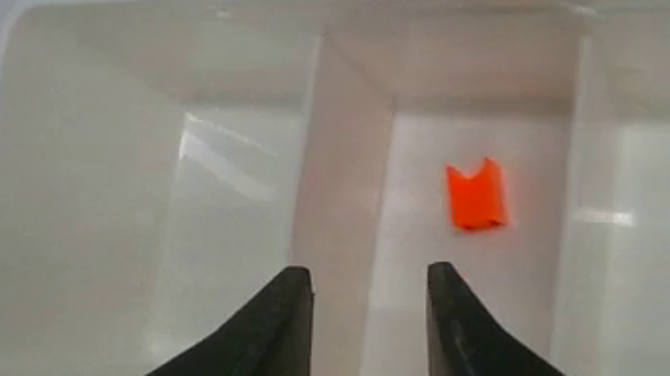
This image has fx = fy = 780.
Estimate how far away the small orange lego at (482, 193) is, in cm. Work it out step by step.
Physical size ≈ 1.8 cm
Edges: (451, 198), (503, 191)
Size in pixels = √((503 − 451)² + (198 − 191)²) = 52 px
Depth = focal length × physical size / size in pixels = 780 × 1.8 / 52 = 27.0 cm
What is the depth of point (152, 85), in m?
0.34
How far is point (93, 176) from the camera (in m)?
0.31
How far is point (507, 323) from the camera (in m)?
0.27
